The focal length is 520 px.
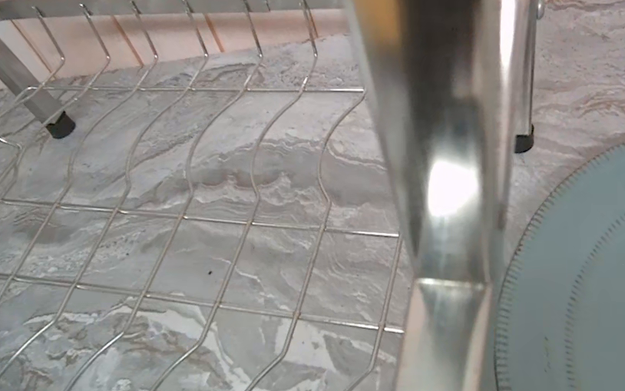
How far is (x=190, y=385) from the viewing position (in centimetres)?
25.3

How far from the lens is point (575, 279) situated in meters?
0.203

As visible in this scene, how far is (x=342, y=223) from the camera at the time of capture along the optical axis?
278mm

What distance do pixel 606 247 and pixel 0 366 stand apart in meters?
0.303

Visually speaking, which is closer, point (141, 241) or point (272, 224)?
point (272, 224)

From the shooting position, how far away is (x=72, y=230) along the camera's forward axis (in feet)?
1.107

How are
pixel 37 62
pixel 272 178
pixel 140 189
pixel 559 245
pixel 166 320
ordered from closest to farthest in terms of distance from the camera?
pixel 559 245 < pixel 166 320 < pixel 272 178 < pixel 140 189 < pixel 37 62

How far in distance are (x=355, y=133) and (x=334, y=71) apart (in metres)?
0.059

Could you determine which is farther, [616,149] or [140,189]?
[140,189]

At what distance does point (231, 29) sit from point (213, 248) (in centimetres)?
18.2

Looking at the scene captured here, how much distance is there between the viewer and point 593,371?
18.4 centimetres

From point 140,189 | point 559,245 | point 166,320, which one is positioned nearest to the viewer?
point 559,245

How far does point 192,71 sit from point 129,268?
0.153 metres

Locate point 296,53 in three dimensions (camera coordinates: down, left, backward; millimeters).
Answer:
(-93, 8, -377)

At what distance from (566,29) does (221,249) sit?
0.809ft

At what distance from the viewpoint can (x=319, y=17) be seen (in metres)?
0.391

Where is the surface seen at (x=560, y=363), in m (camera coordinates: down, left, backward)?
(0.062, -0.097, -0.186)

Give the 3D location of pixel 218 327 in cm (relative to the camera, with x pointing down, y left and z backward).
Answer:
(6.1, 4.4, -26.6)

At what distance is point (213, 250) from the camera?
11.65 inches

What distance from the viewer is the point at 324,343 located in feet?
0.795

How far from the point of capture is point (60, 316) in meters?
0.302

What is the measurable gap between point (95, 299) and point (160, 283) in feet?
0.117

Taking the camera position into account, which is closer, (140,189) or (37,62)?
(140,189)
